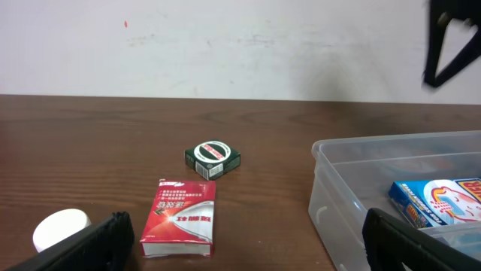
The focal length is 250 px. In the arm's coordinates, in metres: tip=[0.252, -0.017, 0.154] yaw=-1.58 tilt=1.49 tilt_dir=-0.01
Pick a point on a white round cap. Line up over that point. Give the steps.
White round cap: at (69, 220)
Where the gripper would land: below the image
Error right in the image ≈ -0.113 m
Error up in the image ≈ 0.046 m
Image right, in the arm's axes = (cos(yaw), sin(yaw)) = (cos(-1.58), sin(-1.58)) = (-0.009, -1.000)
Image up, in the arm's axes = (-sin(yaw), cos(yaw)) = (1.000, -0.009)
Move = error right × image right + error up × image up = -0.113 × (-0.009, -1.000) + 0.046 × (1.000, -0.009) = (0.047, 0.113) m
New position = tip + move = (0.252, -0.017) + (0.047, 0.113) = (0.299, 0.096) m
Distance to move = √(0.047² + 0.113²) = 0.122 m
Lined up before the move (within 0.02 m)? 0.122 ≥ 0.02, so no
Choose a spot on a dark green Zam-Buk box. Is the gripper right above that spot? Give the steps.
Dark green Zam-Buk box: at (213, 158)
Where the gripper would land: below the image
Error right in the image ≈ -0.036 m
Error up in the image ≈ 0.229 m
Image right, in the arm's axes = (cos(yaw), sin(yaw)) = (cos(-1.58), sin(-1.58)) = (-0.009, -1.000)
Image up, in the arm's axes = (-sin(yaw), cos(yaw)) = (1.000, -0.009)
Move = error right × image right + error up × image up = -0.036 × (-0.009, -1.000) + 0.229 × (1.000, -0.009) = (0.229, 0.034) m
New position = tip + move = (0.252, -0.017) + (0.229, 0.034) = (0.481, 0.017) m
Distance to move = √(0.229² + 0.034²) = 0.232 m
Lined up (within 0.02 m)? 0.232 ≥ 0.02, so no
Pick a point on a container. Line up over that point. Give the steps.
Container: at (361, 162)
Where the gripper would land: below the image
Error right in the image ≈ 0.157 m
Error up in the image ≈ 0.184 m
Image right, in the arm's axes = (cos(yaw), sin(yaw)) = (cos(-1.58), sin(-1.58)) = (-0.009, -1.000)
Image up, in the arm's axes = (-sin(yaw), cos(yaw)) = (1.000, -0.009)
Move = error right × image right + error up × image up = 0.157 × (-0.009, -1.000) + 0.184 × (1.000, -0.009) = (0.183, -0.159) m
New position = tip + move = (0.252, -0.017) + (0.183, -0.159) = (0.435, -0.176) m
Distance to move = √(0.183² + (-0.159)²) = 0.242 m
Lined up before the move (within 0.02 m)? 0.242 ≥ 0.02, so no
